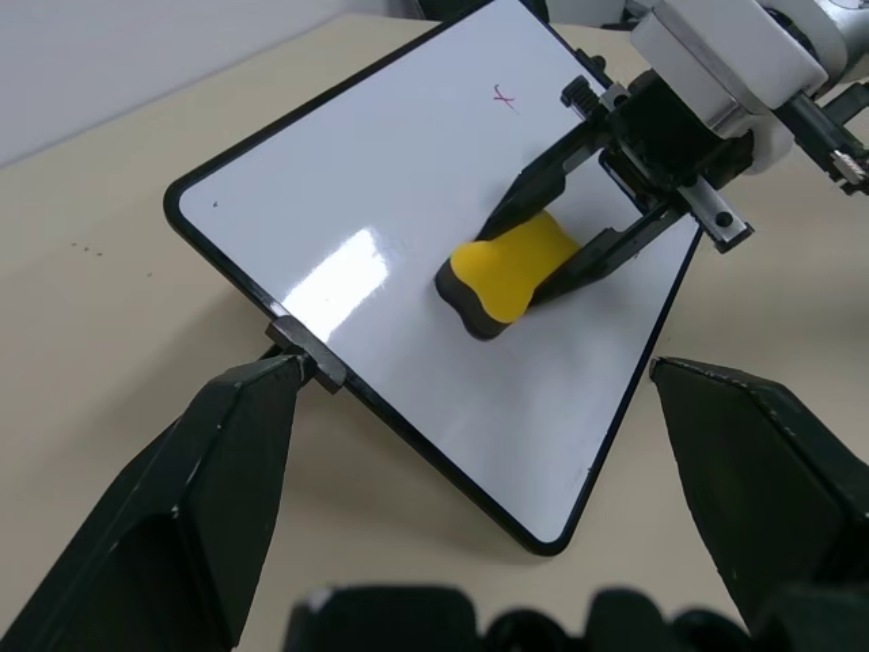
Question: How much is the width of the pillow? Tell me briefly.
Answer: There isn't a pillow in this view.

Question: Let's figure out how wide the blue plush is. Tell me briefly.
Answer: I'd need a view that shows the blue plush, and this one doesn't.

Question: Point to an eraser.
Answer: (508, 266)

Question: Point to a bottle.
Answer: The camera can't see the bottle from here.

